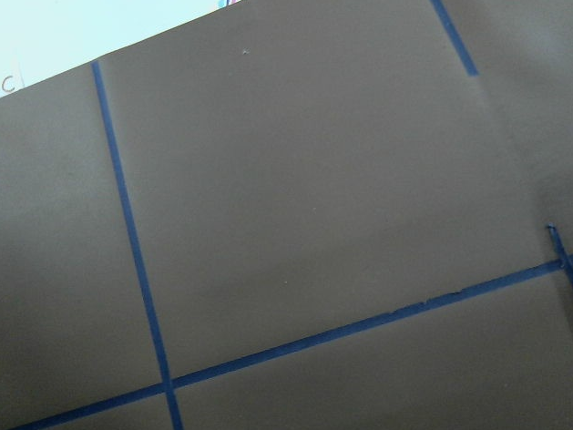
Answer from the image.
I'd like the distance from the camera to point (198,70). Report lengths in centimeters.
50.1 centimeters.
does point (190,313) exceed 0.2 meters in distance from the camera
Yes.
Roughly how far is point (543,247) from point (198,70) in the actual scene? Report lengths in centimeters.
41.2 centimeters.
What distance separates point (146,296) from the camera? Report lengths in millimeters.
452 millimeters.
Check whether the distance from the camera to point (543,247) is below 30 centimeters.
No.
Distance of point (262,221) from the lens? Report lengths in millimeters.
448 millimeters.
